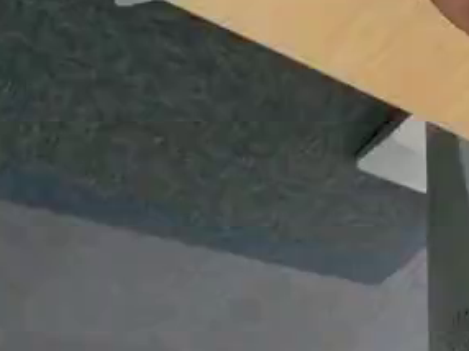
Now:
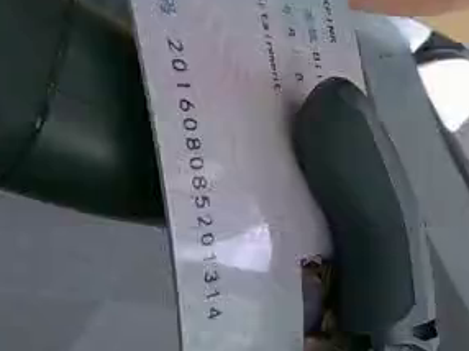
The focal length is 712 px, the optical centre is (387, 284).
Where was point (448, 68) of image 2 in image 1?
out of view
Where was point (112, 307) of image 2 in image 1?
out of view
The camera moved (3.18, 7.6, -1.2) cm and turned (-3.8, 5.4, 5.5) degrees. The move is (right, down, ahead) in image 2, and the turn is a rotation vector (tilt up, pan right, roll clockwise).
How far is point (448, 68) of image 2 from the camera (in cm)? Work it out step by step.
In image 1: out of view, so can't triangulate
Depth ≈ 180.7 cm
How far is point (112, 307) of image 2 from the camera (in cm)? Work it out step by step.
In image 1: out of view, so can't triangulate
Depth ≈ 220.6 cm
